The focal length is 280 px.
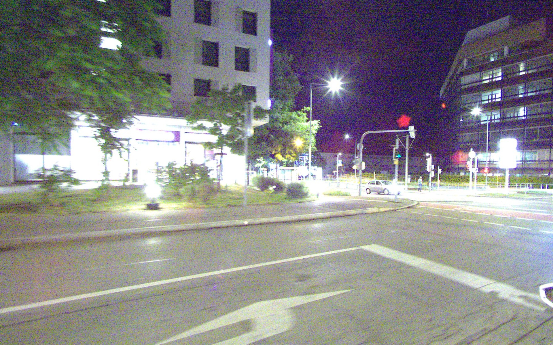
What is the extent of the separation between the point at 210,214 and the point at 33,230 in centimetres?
395

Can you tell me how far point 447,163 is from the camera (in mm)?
67628

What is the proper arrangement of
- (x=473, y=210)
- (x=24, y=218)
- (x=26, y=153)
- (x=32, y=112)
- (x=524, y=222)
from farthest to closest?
(x=26, y=153) → (x=473, y=210) → (x=524, y=222) → (x=32, y=112) → (x=24, y=218)

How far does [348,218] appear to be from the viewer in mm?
9308

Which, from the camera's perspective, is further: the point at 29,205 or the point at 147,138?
the point at 147,138

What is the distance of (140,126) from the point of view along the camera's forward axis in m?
19.4

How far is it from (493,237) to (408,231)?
187cm

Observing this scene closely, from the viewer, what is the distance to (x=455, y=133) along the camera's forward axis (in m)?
60.1

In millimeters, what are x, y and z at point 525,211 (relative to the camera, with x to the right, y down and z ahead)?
(10234, 1480, 11770)

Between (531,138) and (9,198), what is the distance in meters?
66.7

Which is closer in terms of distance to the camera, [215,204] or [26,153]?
[215,204]

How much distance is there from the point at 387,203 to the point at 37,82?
14.1 m

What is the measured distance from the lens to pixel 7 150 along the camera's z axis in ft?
54.3

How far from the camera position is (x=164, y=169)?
39.7 feet

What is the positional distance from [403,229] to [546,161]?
190 ft

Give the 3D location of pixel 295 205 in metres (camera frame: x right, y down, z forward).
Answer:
(0.63, 1.15, 10.83)

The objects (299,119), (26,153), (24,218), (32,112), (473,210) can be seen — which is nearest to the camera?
(24,218)

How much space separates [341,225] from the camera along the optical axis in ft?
26.1

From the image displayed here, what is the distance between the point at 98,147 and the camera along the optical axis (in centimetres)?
980

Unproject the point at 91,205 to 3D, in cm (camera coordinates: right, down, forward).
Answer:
(-600, 97, 909)

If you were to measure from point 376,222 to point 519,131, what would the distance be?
191 feet

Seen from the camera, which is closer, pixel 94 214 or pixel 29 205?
pixel 94 214

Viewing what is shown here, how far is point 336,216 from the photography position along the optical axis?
9602 millimetres
